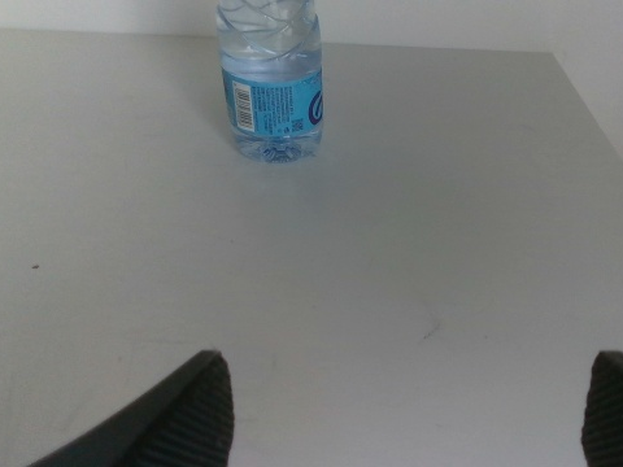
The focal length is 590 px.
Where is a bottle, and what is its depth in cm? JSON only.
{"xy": [268, 27], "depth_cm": 36.4}
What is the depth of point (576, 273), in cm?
34.4
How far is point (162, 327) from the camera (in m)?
0.293
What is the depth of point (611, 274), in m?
0.345
